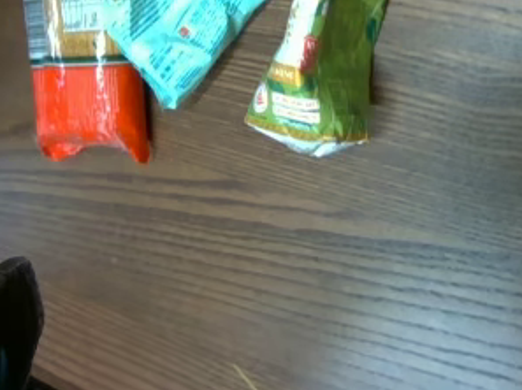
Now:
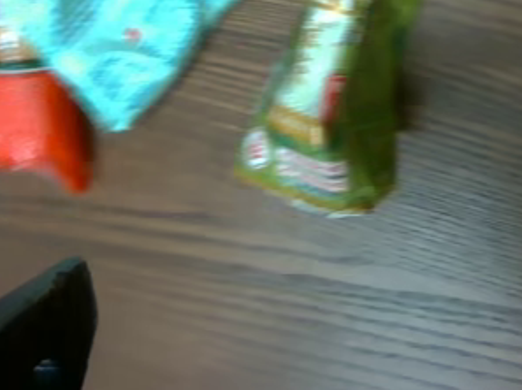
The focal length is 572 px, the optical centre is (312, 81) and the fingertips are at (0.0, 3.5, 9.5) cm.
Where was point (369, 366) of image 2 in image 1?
[362, 310]
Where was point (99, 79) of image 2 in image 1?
[157, 63]
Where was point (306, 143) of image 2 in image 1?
[290, 86]
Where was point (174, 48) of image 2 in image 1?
[212, 41]
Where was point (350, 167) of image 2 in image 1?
[321, 104]
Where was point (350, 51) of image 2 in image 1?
[319, 20]
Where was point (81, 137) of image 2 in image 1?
[145, 121]
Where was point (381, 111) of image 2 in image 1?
[352, 75]
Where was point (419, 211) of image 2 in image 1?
[394, 169]
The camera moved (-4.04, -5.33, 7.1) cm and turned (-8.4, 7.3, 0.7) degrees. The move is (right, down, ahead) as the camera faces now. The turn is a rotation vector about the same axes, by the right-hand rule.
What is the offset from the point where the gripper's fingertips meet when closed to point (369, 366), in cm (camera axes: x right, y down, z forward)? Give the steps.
Same point in image 1: (362, 310)
Lens distortion: small
With the camera's turn undone = (362, 310) rotated by (8.4, -7.3, -0.7) degrees = (290, 217)
Shift in y = 217 - 366 = -149 px
Pixels from centre = 217 - 81 = 136 px
Depth = (focal length * move down - pixels from centre * move ahead) / shift = (572 * (-5.33) - 136 * 7.1) / (-149) = (-3048.76 - 965.6) / (-149) = -4014.36 / (-149) = 26.9 cm
Right of the camera = (x - centre x) * depth / focal length = (369 - 312) * 26.9 / 572 = 2.7 cm
Down from the camera = (y - centre y) * depth / focal length = (366 - 81) * 26.9 / 572 = 13.4 cm
From the fingertips = (right, down, depth) - fingertips = (2.7, 13.4, 26.9) - (0.0, 3.5, 9.5) = (2.7, 9.9, 17.4) cm
Between the fingers? no
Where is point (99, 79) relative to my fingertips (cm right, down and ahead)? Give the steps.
Same point in image 1: (157, 63)
Lens distortion: small
With the camera's turn undone = (157, 63) rotated by (8.4, -7.3, -0.7) degrees = (71, -22)
Shift in y = -22 - 79 = -101 px
Pixels from centre = -22 - 81 = -103 px
Depth = (focal length * move down - pixels from centre * move ahead) / shift = (572 * (-5.33) - (-103) * 7.1) / (-101) = (-3048.76 - (-731.3)) / (-101) = -2317.46 / (-101) = 22.9 cm
Right of the camera = (x - centre x) * depth / focal length = (99 - 312) * 22.9 / 572 = -8.5 cm
Down from the camera = (y - centre y) * depth / focal length = (79 - 81) * 22.9 / 572 = -0.1 cm
From the fingertips = (right, down, depth) - fingertips = (-8.5, -0.1, 22.9) - (0.0, 3.5, 9.5) = (-8.5, -3.6, 13.4) cm
Between the fingers? no
